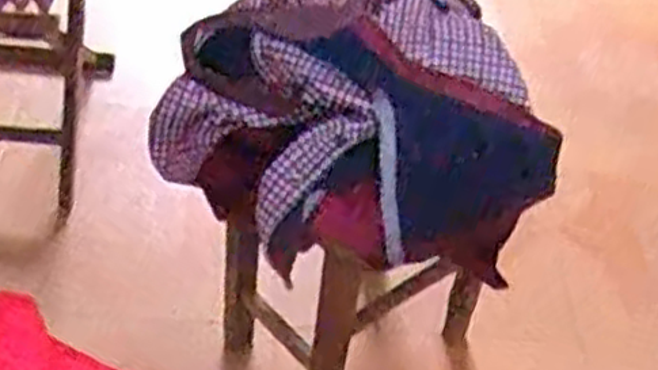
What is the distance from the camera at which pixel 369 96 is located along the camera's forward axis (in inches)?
41.01

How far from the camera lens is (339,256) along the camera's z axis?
1.117 m

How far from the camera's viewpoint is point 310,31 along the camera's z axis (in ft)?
3.518

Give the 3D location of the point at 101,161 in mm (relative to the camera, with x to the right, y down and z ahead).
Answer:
(-477, -48, 1907)

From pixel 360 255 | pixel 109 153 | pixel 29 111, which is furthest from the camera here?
pixel 109 153

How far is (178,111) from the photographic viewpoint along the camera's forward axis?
1.078m

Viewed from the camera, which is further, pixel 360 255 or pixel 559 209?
pixel 559 209

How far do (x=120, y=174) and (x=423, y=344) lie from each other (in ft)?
2.383

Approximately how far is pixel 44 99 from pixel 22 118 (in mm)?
68

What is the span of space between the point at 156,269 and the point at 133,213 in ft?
0.414

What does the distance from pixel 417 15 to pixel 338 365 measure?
19.26 inches

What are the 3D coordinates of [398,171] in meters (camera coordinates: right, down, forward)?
(0.078, -0.015, 1.044)

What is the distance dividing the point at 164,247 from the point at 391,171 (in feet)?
3.040

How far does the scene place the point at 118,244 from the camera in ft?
6.100

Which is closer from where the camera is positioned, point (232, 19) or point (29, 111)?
point (232, 19)

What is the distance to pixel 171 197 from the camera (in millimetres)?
1858

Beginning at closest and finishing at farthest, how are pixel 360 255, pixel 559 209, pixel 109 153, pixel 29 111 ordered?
pixel 360 255 → pixel 29 111 → pixel 109 153 → pixel 559 209

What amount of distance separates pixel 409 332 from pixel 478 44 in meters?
0.659

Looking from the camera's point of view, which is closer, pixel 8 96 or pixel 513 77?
pixel 513 77

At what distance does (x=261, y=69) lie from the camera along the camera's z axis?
107.0cm

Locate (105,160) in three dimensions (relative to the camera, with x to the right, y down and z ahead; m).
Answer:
(-0.468, -0.051, 1.905)

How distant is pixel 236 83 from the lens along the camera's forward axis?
3.498ft

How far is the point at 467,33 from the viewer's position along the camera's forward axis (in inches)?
43.02
